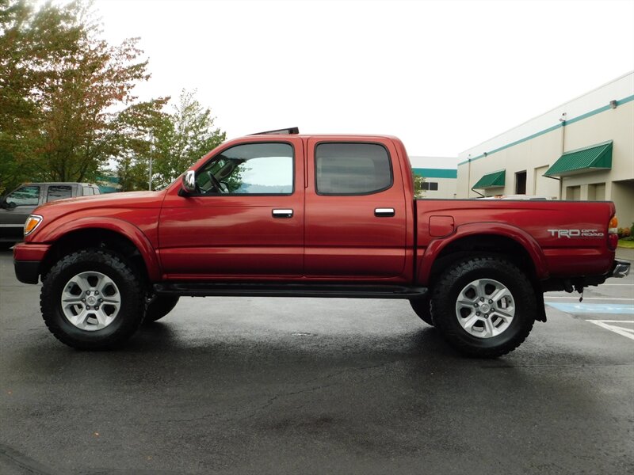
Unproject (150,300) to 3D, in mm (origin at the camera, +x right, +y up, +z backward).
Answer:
(-1917, -724, -7000)

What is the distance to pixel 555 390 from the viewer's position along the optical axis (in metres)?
4.77

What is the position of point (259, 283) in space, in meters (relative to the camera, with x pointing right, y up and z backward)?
(-0.56, -0.45, -5.97)

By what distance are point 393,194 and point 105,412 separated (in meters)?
3.24

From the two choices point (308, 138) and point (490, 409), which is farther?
point (308, 138)

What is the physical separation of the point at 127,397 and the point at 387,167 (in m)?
3.25

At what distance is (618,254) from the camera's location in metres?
20.2

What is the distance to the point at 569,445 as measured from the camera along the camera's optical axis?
362 cm

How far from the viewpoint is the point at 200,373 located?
512cm

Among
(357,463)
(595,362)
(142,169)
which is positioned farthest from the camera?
(142,169)

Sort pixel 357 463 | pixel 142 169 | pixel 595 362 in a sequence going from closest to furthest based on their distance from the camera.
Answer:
pixel 357 463
pixel 595 362
pixel 142 169

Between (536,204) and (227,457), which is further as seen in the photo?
(536,204)

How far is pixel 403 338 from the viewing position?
260 inches

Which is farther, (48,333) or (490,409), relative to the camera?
(48,333)

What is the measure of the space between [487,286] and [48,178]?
24.3m

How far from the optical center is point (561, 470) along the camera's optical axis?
10.7 feet

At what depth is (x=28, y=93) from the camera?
18219 millimetres

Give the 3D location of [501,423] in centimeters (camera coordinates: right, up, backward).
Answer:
(121, -122, -400)

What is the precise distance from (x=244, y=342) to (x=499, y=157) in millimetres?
40719

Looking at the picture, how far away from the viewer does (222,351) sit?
591cm

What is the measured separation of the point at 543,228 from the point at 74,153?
2245 centimetres

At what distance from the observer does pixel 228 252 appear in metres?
5.87

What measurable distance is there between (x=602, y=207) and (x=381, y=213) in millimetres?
2110
